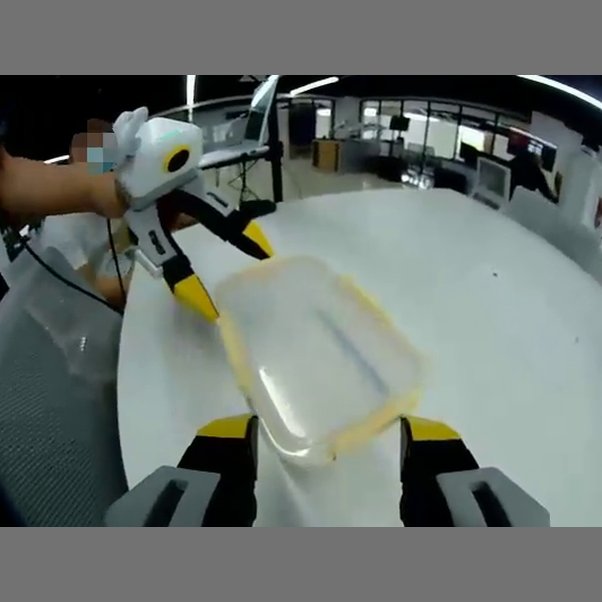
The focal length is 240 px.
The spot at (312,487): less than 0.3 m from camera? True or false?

true

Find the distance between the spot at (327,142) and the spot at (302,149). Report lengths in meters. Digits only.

0.80

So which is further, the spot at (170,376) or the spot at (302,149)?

spot at (302,149)

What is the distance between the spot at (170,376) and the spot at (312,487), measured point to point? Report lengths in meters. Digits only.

0.17

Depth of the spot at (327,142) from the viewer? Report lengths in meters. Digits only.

4.16

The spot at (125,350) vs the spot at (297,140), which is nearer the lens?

spot at (125,350)

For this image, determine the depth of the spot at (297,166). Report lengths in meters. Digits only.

4.70

